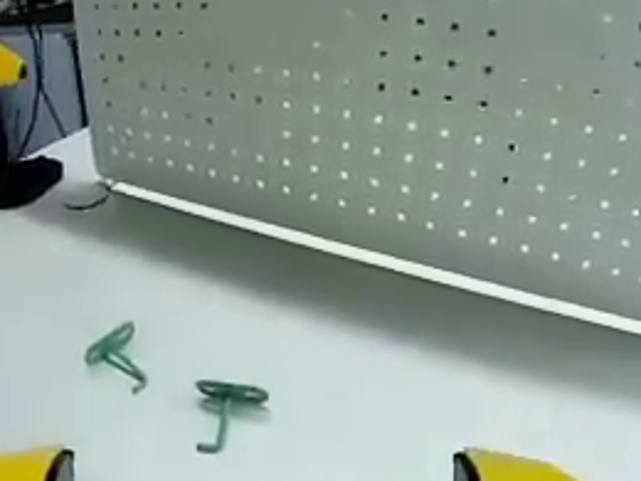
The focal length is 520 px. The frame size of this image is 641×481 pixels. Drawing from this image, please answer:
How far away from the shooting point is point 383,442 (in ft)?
0.958

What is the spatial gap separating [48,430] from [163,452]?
3.05 inches

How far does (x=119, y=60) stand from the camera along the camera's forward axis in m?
0.458

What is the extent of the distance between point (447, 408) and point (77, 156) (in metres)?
0.549

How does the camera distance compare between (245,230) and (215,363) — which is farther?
(245,230)

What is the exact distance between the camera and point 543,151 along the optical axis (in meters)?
0.343

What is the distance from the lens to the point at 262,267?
0.438 meters

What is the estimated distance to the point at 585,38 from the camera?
291 mm

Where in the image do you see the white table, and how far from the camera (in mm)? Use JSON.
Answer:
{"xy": [422, 445], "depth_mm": 291}

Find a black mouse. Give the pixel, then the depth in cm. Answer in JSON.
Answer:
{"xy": [28, 181], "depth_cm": 53.8}

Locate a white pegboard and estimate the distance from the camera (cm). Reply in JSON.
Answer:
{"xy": [494, 23], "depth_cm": 31.3}

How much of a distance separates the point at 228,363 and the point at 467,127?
0.235m

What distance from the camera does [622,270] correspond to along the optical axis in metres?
0.355

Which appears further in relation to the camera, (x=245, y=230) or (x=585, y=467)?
(x=245, y=230)

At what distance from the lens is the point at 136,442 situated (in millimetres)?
279

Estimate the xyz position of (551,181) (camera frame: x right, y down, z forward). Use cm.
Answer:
(16.8, -4.0, 35.0)

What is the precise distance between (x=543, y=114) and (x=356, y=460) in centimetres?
25.3

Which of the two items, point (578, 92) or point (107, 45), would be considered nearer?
point (578, 92)

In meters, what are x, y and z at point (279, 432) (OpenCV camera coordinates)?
(-0.022, 0.115, 0.296)

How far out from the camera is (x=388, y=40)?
35.0cm
